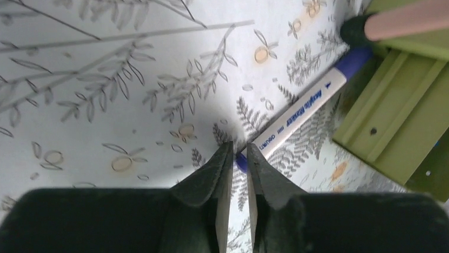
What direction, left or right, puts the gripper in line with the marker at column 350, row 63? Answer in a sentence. That's right.
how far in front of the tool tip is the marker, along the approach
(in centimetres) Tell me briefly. 5.4 centimeters in the pointing direction.
